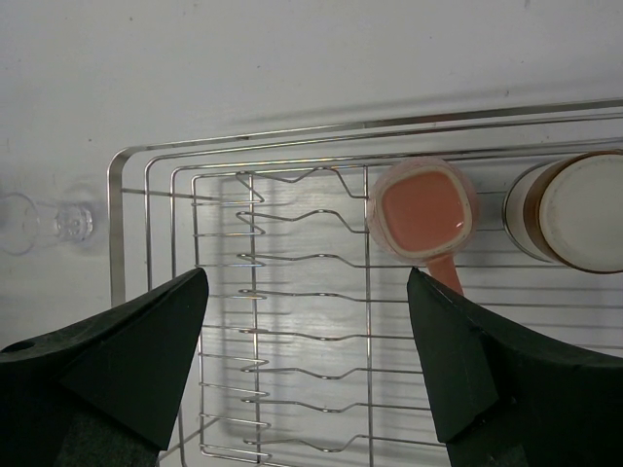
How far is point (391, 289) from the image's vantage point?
34.9cm

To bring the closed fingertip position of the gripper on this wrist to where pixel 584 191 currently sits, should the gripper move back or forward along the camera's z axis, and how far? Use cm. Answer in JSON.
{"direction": "forward", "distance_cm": 6.0}

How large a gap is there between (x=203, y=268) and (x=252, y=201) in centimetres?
9.1

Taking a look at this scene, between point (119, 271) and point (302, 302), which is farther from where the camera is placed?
point (302, 302)

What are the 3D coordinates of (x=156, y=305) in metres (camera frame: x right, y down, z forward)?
(-0.045, 0.020, 0.105)

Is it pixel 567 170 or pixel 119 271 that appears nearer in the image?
pixel 567 170

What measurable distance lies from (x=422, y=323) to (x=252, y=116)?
31.3 cm

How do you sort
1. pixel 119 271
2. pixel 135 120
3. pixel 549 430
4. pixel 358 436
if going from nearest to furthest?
pixel 549 430 < pixel 119 271 < pixel 358 436 < pixel 135 120

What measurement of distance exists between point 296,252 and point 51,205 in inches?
12.54

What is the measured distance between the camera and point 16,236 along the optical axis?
1.559 ft

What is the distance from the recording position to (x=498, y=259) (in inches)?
12.80

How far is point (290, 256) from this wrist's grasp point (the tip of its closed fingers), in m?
0.228

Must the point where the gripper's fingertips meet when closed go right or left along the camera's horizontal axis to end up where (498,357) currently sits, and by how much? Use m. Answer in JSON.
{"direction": "right", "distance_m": 0.040}

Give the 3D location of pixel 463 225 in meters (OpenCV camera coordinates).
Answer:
(0.079, -0.003, 0.209)

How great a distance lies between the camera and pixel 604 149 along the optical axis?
30.2 centimetres

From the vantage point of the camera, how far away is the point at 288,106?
0.373 m

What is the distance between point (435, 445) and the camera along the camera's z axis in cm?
34.0

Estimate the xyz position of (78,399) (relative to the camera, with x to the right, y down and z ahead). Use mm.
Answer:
(-46, 32, 72)

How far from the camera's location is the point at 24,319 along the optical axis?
1.557ft

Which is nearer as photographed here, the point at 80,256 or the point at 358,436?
the point at 358,436

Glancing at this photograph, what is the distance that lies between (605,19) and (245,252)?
1.203 feet

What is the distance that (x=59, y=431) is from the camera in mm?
69

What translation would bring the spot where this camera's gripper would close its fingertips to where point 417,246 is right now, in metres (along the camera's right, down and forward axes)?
(0.061, -0.010, 0.067)

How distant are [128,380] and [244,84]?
13.74 inches

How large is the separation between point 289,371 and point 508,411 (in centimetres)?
33.4

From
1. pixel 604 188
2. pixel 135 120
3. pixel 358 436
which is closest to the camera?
pixel 604 188

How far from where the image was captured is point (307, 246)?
1.217 feet
